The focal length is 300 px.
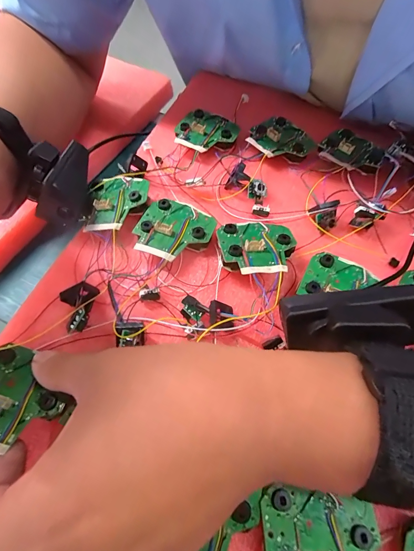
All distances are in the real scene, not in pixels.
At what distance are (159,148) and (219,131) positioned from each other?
56mm

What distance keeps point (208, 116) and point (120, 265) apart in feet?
0.565

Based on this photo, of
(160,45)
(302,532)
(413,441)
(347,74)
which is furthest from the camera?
(160,45)

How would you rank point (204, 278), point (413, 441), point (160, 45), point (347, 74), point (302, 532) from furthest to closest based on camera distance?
point (160, 45) → point (347, 74) → point (204, 278) → point (302, 532) → point (413, 441)

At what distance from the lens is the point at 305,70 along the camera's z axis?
28.1 centimetres

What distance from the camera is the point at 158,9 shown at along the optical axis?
26.7 centimetres

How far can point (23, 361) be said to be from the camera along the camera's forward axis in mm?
175

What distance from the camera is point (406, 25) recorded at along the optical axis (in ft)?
0.642

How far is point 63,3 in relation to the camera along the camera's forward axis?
26.2cm

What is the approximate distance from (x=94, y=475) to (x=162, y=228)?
15.8cm

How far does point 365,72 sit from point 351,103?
0.035 metres

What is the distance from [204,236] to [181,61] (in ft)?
0.812

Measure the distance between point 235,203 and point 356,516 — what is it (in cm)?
21.0

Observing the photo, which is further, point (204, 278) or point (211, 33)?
point (211, 33)

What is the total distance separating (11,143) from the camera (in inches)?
7.92

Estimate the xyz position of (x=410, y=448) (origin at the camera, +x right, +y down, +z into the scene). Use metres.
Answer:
(0.063, 0.054, 0.092)

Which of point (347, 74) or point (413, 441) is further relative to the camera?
point (347, 74)

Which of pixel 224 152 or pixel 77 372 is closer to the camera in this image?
pixel 77 372

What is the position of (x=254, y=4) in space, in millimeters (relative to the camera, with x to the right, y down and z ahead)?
(36, -206, 236)

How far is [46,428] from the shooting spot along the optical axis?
17.1cm

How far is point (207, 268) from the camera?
0.711ft

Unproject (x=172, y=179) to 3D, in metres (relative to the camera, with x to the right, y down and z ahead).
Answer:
(-0.030, -0.082, 0.261)

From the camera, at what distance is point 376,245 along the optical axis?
0.751ft
